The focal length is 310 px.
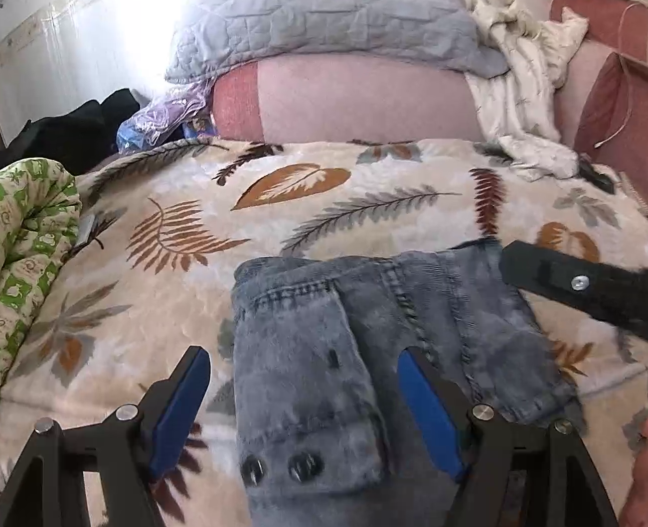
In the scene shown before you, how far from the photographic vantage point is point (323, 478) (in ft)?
0.35

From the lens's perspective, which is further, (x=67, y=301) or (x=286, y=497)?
(x=67, y=301)

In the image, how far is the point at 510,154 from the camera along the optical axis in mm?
484

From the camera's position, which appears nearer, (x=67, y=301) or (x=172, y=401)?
(x=172, y=401)

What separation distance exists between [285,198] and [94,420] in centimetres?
34.0

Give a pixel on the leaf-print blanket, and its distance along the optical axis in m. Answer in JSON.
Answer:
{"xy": [181, 245], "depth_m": 0.331}

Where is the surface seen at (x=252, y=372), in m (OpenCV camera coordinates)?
(-0.038, 0.059, 0.156)

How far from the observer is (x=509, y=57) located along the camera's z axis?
44.3 centimetres

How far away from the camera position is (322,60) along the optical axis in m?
0.48

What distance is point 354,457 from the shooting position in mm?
110

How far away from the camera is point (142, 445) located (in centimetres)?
5.8

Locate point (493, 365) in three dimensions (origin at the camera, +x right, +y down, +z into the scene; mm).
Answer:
(107, 62, 164)

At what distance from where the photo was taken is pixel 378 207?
0.38m

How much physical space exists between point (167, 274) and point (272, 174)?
0.772 feet

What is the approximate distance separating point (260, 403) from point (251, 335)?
4.6 centimetres

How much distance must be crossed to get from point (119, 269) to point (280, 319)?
24.6 cm

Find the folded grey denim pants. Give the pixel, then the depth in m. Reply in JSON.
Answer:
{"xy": [351, 376], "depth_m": 0.139}

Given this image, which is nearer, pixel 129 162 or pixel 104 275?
pixel 104 275

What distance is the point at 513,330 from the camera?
0.19 metres
